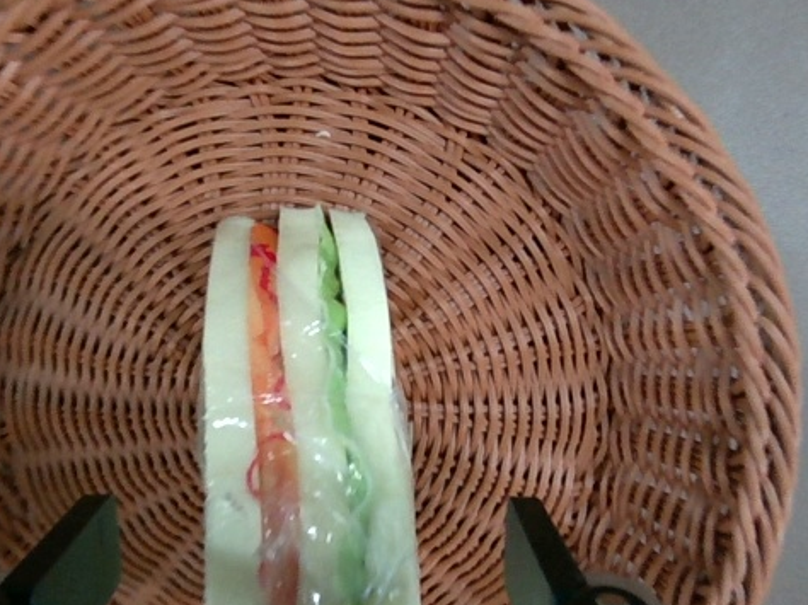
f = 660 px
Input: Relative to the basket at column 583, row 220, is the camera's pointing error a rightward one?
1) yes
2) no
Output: 2)
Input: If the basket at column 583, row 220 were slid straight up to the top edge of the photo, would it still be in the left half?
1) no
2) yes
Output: 1)
